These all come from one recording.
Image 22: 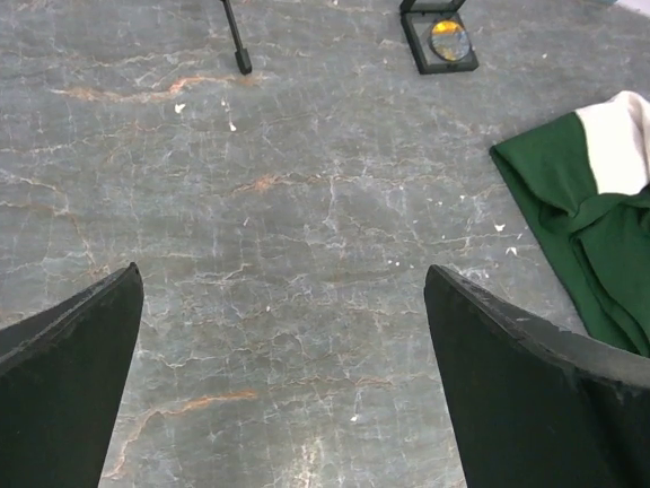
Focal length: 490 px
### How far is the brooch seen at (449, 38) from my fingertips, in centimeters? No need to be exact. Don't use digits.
Forty-four centimetres

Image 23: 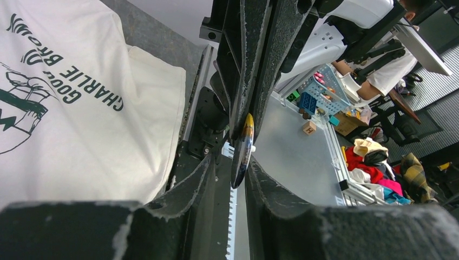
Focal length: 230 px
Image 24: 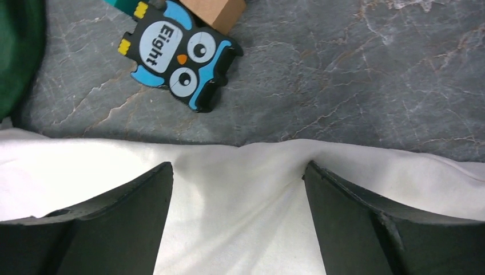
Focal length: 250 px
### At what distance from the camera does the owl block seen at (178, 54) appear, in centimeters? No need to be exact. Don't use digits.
Fifteen centimetres

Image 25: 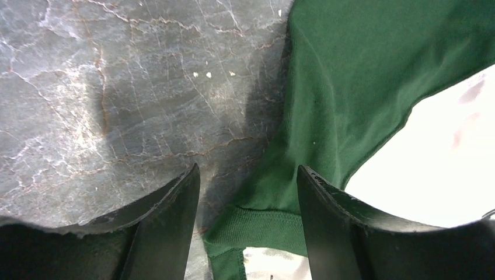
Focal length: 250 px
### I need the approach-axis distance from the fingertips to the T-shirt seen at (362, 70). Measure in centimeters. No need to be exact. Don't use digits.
Seven centimetres

